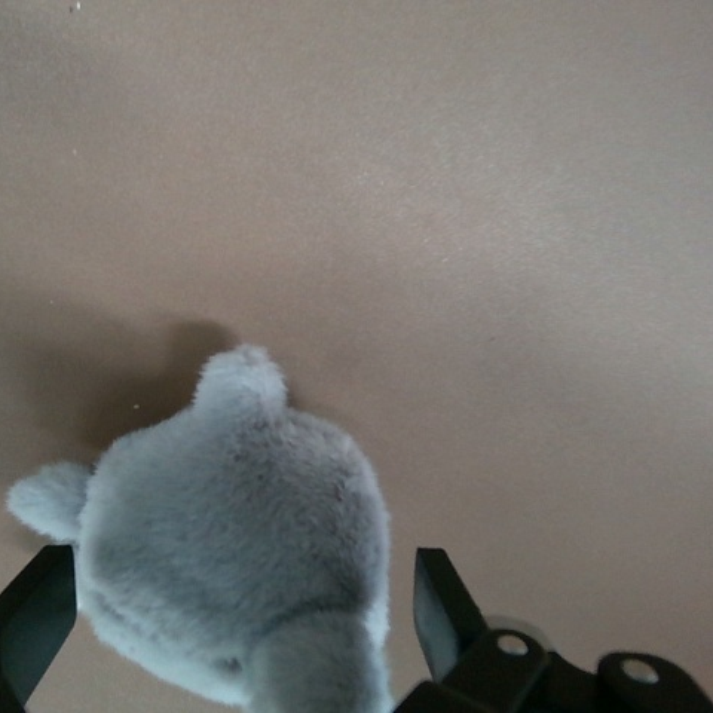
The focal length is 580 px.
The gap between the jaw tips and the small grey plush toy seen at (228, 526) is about 0.029 metres.
